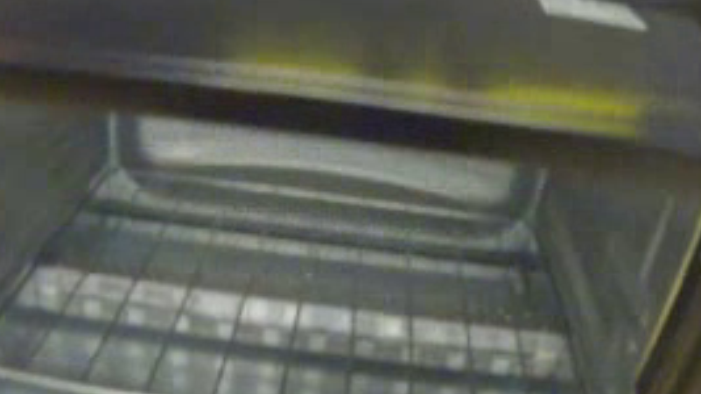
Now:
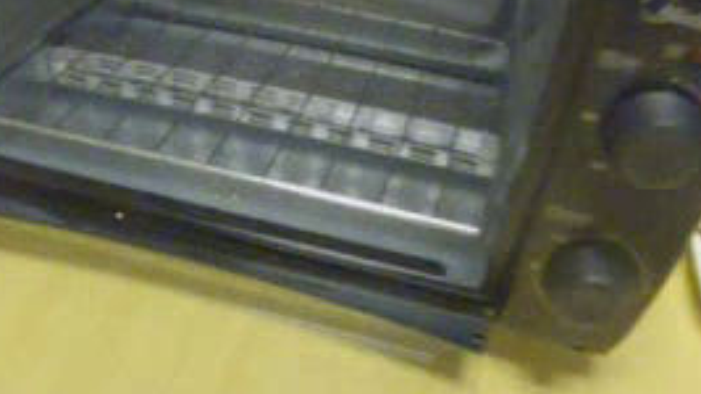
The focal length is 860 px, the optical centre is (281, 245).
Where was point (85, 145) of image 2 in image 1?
out of view
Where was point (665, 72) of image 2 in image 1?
out of view
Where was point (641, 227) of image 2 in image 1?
out of view
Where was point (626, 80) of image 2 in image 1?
out of view
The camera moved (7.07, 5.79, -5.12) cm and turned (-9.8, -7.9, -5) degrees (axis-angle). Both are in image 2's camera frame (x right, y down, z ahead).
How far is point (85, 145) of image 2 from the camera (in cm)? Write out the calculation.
In image 1: out of view, so can't triangulate
Depth ≈ 39.8 cm
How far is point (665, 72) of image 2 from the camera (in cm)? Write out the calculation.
In image 1: out of view, so can't triangulate
Depth ≈ 26.1 cm
